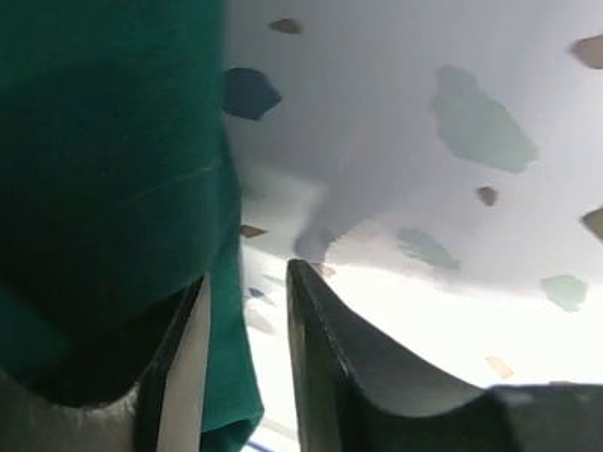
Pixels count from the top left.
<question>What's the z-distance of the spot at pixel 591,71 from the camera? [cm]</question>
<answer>about 7.6 cm</answer>
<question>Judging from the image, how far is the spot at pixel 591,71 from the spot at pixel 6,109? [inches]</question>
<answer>about 3.3 in</answer>
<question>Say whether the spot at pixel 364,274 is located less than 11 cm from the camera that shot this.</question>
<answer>nope</answer>
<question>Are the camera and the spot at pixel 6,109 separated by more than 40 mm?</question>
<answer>yep</answer>
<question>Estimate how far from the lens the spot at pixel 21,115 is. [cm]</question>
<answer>about 9.1 cm</answer>
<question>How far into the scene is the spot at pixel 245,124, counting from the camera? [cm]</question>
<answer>about 11.5 cm</answer>
